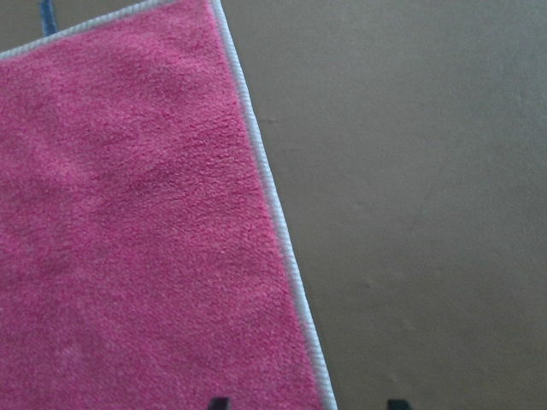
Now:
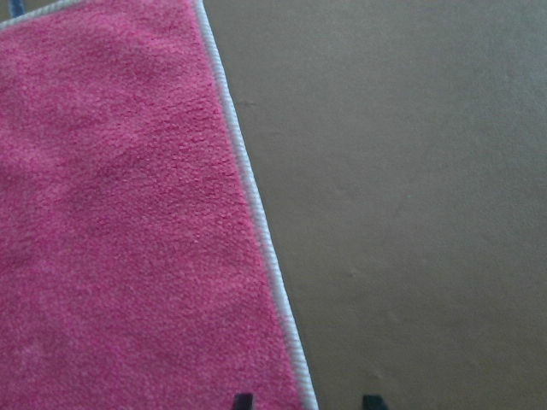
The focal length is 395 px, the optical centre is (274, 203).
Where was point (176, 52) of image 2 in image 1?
[202, 71]
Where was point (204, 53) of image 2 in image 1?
[229, 72]
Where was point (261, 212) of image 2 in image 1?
[284, 225]
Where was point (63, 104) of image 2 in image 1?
[96, 121]
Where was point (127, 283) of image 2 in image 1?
[159, 290]
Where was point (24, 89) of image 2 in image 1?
[58, 105]
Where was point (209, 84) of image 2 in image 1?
[234, 102]
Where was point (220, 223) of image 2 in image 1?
[245, 235]
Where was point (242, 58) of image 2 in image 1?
[265, 77]
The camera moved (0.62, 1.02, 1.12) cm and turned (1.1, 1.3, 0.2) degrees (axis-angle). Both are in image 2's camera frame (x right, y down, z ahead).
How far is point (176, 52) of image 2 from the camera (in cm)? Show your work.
Match in image 1: (202, 71)
Lens distortion: small
Corrected for the turn = (202, 71) rotated by (-1.1, -1.3, -0.2) degrees = (193, 79)
Shift in y = 79 - 52 = 27 px
Pixels from centre = 79 - 203 = -124 px
Depth = (focal length * move down - pixels from centre * move ahead) / shift = (395 * 1.02 - (-124) * 1.12) / 27 = (402.9 - (-138.88)) / 27 = 541.78 / 27 = 20.1 cm
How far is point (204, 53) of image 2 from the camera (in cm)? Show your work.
Match in image 1: (229, 72)
Lens distortion: small
Corrected for the turn = (229, 72) rotated by (-1.1, -1.3, -0.2) degrees = (220, 80)
Shift in y = 80 - 53 = 27 px
Pixels from centre = 80 - 203 = -123 px
Depth = (focal length * move down - pixels from centre * move ahead) / shift = (395 * 1.02 - (-123) * 1.12) / 27 = (402.9 - (-137.76)) / 27 = 540.66 / 27 = 20.0 cm
